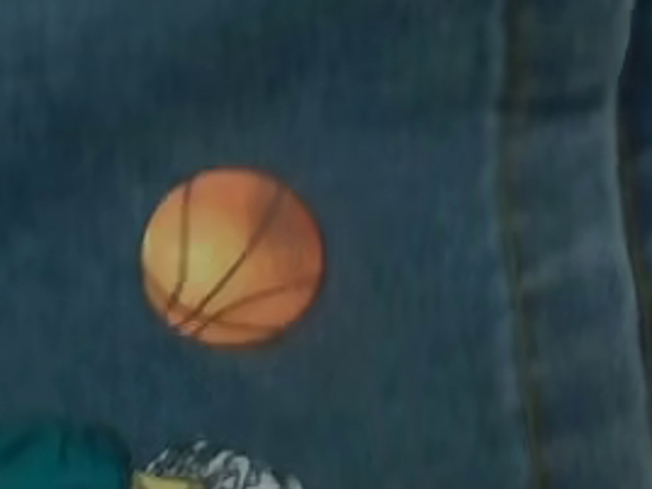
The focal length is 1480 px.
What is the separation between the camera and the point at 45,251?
23.8 centimetres

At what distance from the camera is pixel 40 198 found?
0.24 metres

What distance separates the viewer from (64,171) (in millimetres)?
240

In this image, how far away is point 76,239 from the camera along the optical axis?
0.784 ft

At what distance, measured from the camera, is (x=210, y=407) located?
226mm

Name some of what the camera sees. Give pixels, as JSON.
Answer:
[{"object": "orange basketball", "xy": [232, 256]}]

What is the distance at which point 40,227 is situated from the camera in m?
0.24
